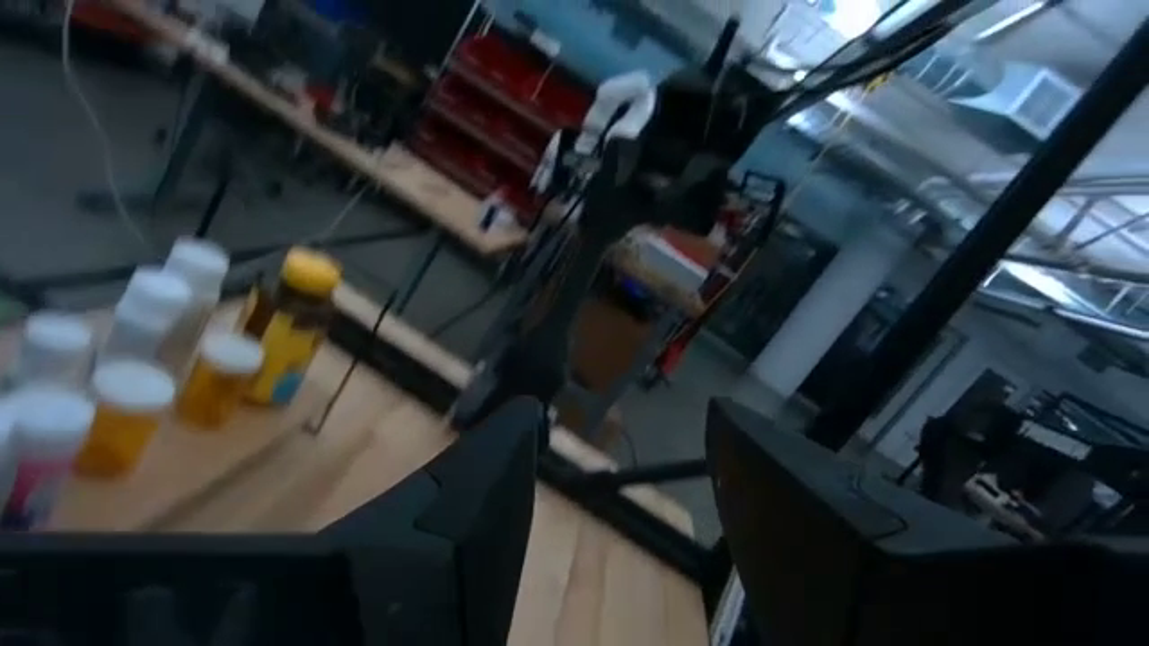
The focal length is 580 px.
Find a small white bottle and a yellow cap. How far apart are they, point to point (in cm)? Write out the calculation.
Small white bottle: at (153, 304), depth: about 44.2 cm
Yellow cap: at (309, 275), depth: about 50.5 cm
Offset in the image plane: about 9.6 cm
Depth offset = 50.5 - 44.2 = 6.3 cm
Straight-line distance = sqrt(offset in the image plane^2 + depth offset^2) = sqrt(9.6^2 + 6.3^2) = 11.5 cm
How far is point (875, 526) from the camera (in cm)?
6.2
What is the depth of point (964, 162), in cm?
424.7
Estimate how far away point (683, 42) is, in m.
4.40
